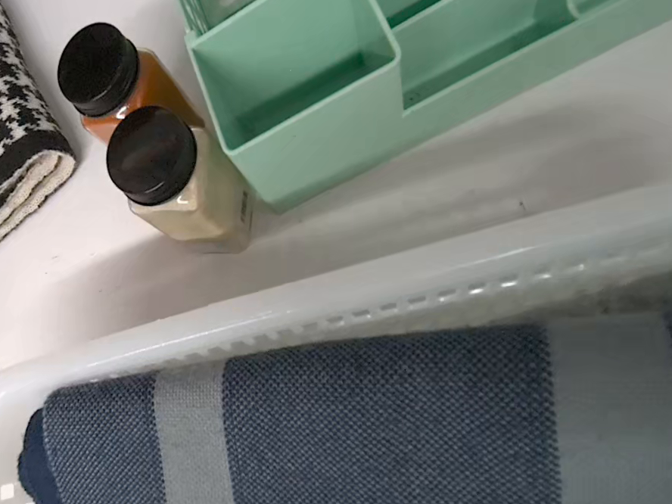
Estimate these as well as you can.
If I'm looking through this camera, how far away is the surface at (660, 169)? Approx. 304 mm.
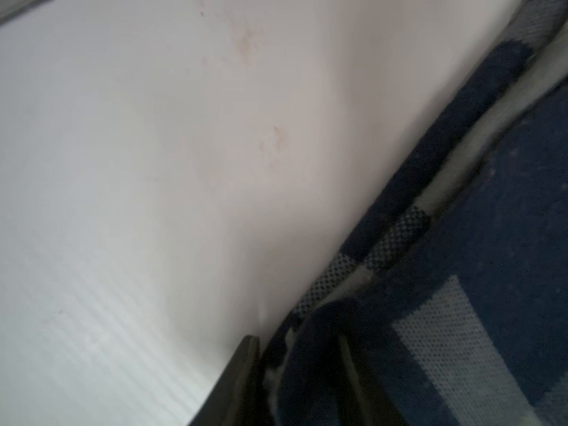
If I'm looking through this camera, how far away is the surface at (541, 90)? Approx. 88 mm.
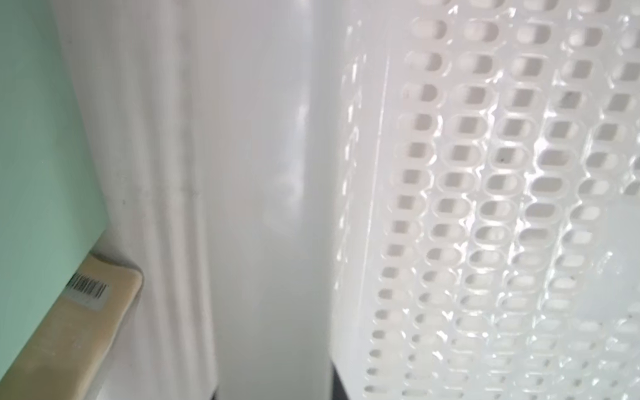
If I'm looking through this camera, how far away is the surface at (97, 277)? Approx. 186 mm.
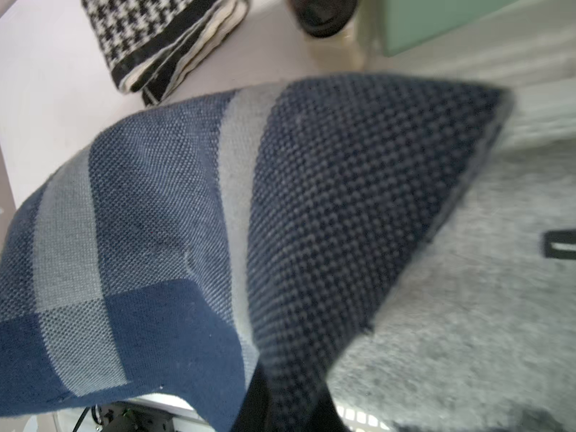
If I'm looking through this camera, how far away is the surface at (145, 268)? Approx. 123 mm.
